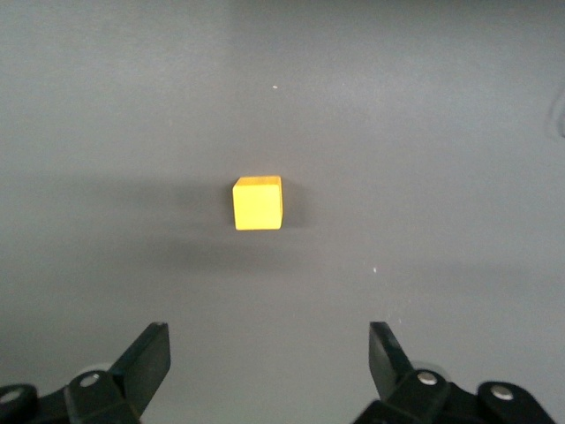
The breadth of the smooth yellow block is about 52 millimeters.
The image puts the smooth yellow block at a depth of 364 millimeters.
